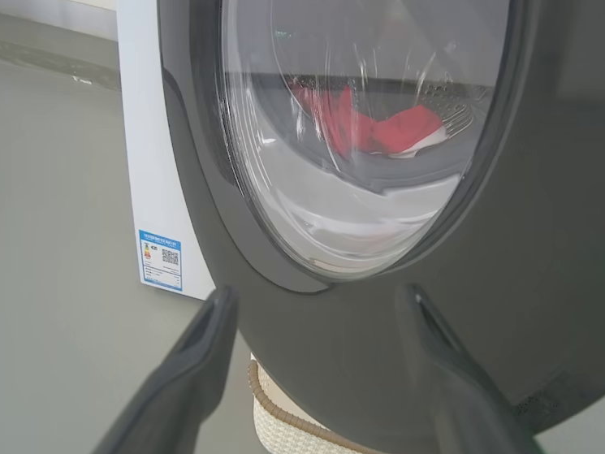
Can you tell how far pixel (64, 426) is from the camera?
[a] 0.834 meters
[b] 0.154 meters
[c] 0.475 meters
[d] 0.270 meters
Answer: c
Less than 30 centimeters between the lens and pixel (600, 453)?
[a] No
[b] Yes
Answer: a
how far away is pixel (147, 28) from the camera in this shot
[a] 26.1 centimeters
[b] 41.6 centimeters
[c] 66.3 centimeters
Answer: b
